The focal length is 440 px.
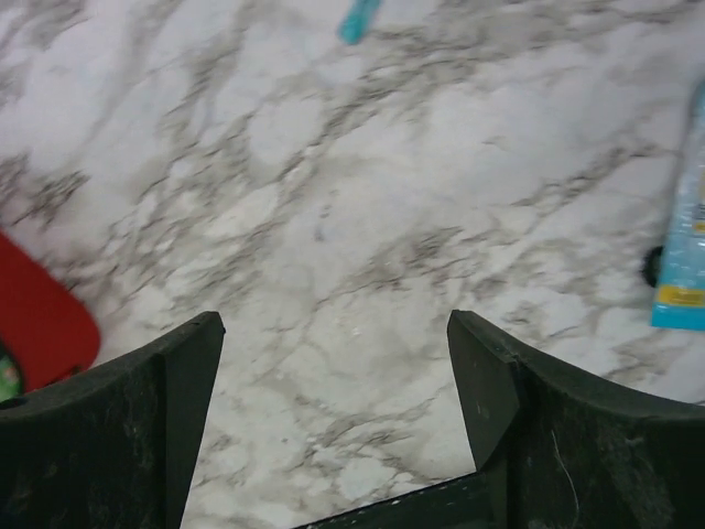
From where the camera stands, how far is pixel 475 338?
0.390 ft

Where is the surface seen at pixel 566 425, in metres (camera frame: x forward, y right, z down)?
(0.071, 0.035, 0.026)

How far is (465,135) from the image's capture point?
0.313 m

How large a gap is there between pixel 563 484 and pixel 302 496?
39.7cm

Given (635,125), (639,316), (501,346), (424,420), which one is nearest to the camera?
(501,346)

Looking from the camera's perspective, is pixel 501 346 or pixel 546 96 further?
pixel 546 96

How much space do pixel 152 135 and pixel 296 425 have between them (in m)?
0.277

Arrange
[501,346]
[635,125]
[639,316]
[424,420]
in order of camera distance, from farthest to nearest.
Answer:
[424,420]
[639,316]
[635,125]
[501,346]

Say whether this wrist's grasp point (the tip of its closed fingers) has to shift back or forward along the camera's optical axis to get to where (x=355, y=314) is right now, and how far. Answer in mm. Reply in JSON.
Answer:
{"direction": "forward", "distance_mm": 210}

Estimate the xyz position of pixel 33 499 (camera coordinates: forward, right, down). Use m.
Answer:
(0.063, -0.047, 0.034)

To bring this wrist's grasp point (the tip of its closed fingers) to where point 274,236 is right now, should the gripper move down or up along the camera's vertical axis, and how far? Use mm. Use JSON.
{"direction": "up", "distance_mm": 43}

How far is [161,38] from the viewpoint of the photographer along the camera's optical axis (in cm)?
32.3

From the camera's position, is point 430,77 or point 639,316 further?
point 639,316

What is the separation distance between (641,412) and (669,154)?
1.025ft

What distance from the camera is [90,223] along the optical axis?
369mm

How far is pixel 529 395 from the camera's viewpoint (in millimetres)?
87

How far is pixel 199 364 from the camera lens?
0.126 meters

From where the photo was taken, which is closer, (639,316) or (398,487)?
(639,316)

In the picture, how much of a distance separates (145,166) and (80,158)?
5.8 cm

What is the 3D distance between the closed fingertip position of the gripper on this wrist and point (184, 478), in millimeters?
64

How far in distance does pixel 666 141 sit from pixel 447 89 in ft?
0.510

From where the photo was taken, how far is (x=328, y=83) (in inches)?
12.45

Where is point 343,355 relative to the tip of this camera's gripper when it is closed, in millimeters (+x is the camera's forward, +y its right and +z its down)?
(221, -3, 57)

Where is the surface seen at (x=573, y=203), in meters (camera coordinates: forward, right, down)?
(0.315, 0.160, -0.046)

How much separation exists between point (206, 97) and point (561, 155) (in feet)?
0.875

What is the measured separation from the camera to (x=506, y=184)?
1.043 ft

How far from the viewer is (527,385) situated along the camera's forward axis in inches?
3.46
